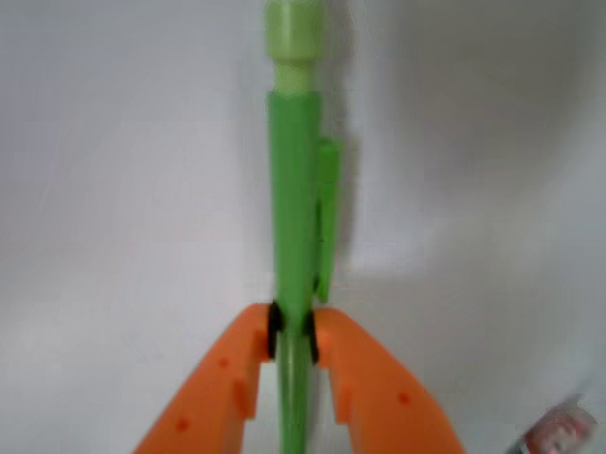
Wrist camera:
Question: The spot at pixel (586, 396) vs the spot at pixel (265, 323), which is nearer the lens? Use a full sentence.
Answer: Depth-wise, of the spot at pixel (586, 396) and the spot at pixel (265, 323), the nearer is the spot at pixel (265, 323).

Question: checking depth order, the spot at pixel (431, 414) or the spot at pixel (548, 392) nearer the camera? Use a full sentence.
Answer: Weighing the spot at pixel (431, 414) against the spot at pixel (548, 392) for camera distance, the nearer is the spot at pixel (431, 414).

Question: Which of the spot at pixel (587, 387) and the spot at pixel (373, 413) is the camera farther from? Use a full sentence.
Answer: Of the spot at pixel (587, 387) and the spot at pixel (373, 413), the one sitting further away is the spot at pixel (587, 387).

